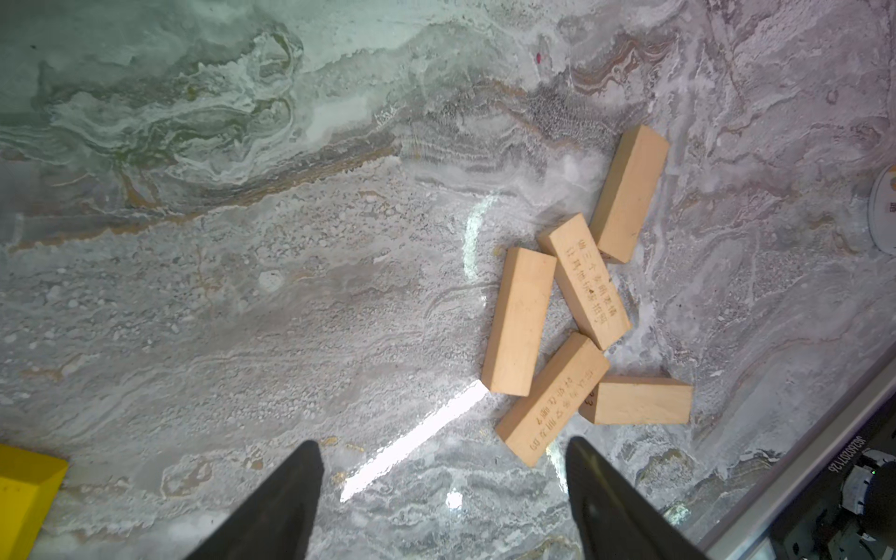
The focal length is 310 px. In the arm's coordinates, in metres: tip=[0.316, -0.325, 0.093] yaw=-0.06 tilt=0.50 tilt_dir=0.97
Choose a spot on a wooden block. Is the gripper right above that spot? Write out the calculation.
Wooden block: pixel (539, 415)
Spot straight below the gripper: (405, 368)
Offset right in the picture ~ 0.074 m
Offset up in the picture ~ -0.028 m
Picture right, in the arm's axes = (cos(yaw), sin(yaw)) = (cos(-0.06), sin(-0.06)) = (0.998, -0.060)
Picture up, in the arm's axes = (-sin(yaw), cos(yaw)) = (0.060, 0.998)
Move = offset right * picture right + offset up * picture up = 0.074 * (0.998, -0.060) + (-0.028) * (0.060, 0.998) = (0.072, -0.032) m
Target = tip + move = (0.316, -0.325) + (0.072, -0.032) = (0.388, -0.357) m
Distance to move = sqrt(0.072**2 + (-0.032)**2) = 0.079 m
Lined up (within 0.02 m)? 0.079 >= 0.02, so no
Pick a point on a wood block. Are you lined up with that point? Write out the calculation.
Wood block: pixel (527, 281)
Spot straight below the gripper: (405, 368)
Offset right in the picture ~ 0.065 m
Offset up in the picture ~ 0.043 m
Picture right, in the arm's axes = (cos(yaw), sin(yaw)) = (cos(-0.06), sin(-0.06)) = (0.998, -0.060)
Picture up, in the arm's axes = (-sin(yaw), cos(yaw)) = (0.060, 0.998)
Move = offset right * picture right + offset up * picture up = 0.065 * (0.998, -0.060) + 0.043 * (0.060, 0.998) = (0.067, 0.039) m
Target = tip + move = (0.316, -0.325) + (0.067, 0.039) = (0.383, -0.286) m
Distance to move = sqrt(0.067**2 + 0.039**2) = 0.078 m
Lined up (within 0.02 m)? 0.078 >= 0.02, so no
